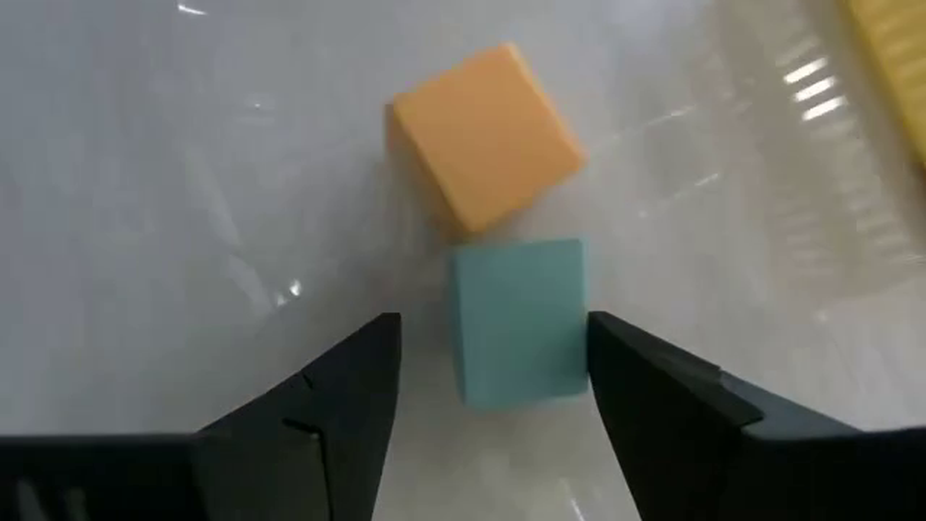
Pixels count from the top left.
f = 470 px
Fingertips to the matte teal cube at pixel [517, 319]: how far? approximately 1.0 cm
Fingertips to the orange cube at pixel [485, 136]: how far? approximately 4.8 cm
